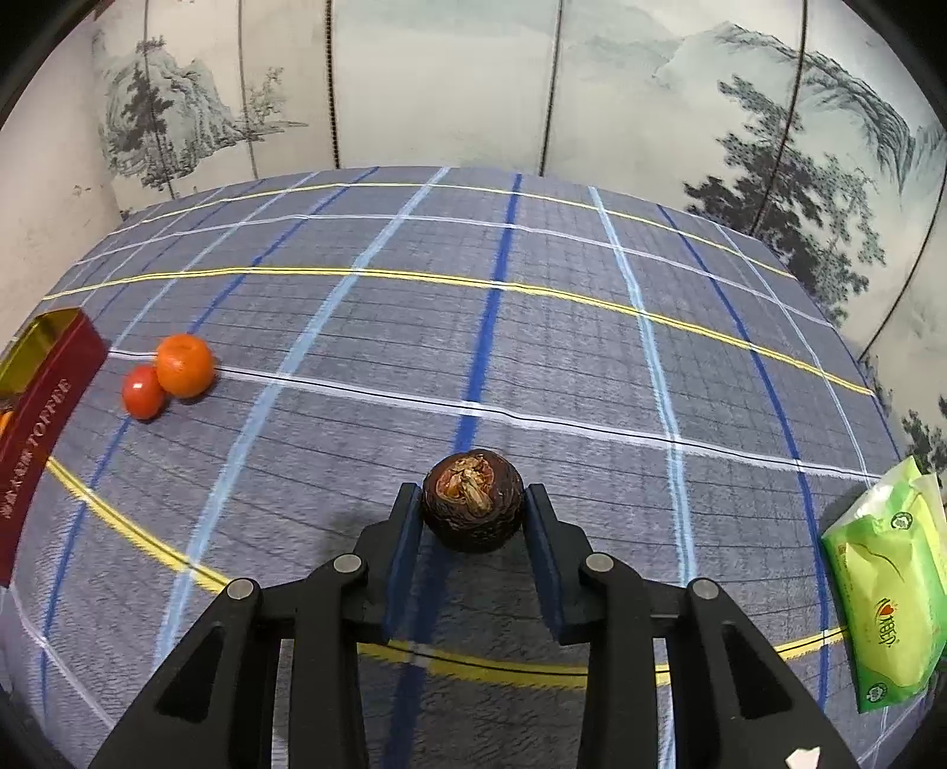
Q: If the gripper fingers can only open to 0.06 m, is the dark brown fruit seen at (472, 500) too wide to fit between them?
A: no
Q: To end up at the small orange seen at (185, 364), should the dark brown fruit seen at (472, 500) be nudged left or right?
A: left
Q: Should the dark brown fruit seen at (472, 500) go down or up in the frame in order to reach the small orange seen at (185, 364)?
A: up
